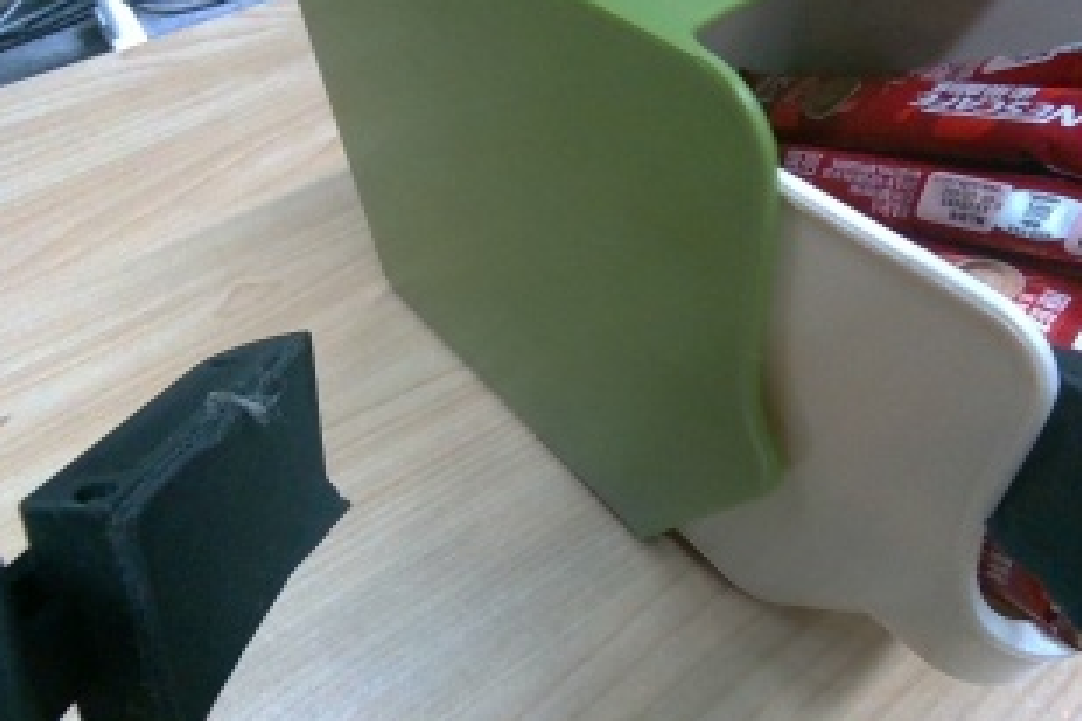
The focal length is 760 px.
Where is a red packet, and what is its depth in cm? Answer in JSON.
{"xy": [1059, 218], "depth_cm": 14.4}
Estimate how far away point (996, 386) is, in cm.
7.6
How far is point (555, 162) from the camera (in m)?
0.125
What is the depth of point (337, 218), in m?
0.267
